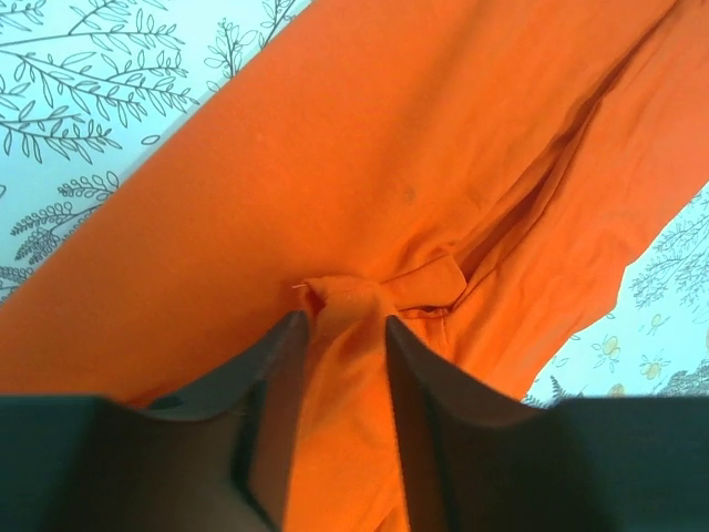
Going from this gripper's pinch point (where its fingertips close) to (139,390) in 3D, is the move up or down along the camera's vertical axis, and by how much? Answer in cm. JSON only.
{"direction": "down", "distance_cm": 2.5}

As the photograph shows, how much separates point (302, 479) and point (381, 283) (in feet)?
0.30

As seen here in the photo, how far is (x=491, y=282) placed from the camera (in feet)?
0.61

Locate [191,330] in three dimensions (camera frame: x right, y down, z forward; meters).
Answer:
(-0.055, 0.021, 0.153)

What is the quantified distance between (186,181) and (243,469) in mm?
101

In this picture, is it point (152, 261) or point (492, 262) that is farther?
point (492, 262)

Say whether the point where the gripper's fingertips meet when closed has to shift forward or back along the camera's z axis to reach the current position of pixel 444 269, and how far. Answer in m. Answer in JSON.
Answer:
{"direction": "forward", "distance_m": 0.029}

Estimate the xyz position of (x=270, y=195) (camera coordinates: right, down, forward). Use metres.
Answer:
(-0.026, -0.026, 0.152)

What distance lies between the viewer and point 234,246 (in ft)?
0.50

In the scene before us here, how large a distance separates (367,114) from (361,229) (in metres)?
0.04

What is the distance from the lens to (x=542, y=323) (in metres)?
0.21

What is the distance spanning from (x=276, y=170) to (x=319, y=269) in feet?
0.13

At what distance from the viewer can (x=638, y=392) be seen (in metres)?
0.30

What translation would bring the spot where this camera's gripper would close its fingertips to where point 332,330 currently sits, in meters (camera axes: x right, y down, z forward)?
(-0.003, 0.005, 0.013)

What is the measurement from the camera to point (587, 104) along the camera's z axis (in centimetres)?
19.7

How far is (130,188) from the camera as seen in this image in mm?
138

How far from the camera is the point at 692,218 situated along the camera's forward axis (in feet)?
0.88

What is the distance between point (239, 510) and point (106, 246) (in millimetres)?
102

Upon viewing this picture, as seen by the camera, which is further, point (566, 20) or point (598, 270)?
point (598, 270)

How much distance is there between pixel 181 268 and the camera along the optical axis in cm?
14.7

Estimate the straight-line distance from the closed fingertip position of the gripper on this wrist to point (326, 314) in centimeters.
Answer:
0.9

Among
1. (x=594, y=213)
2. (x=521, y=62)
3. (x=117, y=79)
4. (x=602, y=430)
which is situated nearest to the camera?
(x=602, y=430)

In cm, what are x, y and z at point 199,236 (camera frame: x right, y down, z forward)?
(-5.0, -1.1, 14.7)

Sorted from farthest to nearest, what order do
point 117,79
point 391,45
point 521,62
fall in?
point 521,62
point 391,45
point 117,79

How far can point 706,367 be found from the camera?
32.9 cm

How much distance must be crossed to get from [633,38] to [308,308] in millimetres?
194
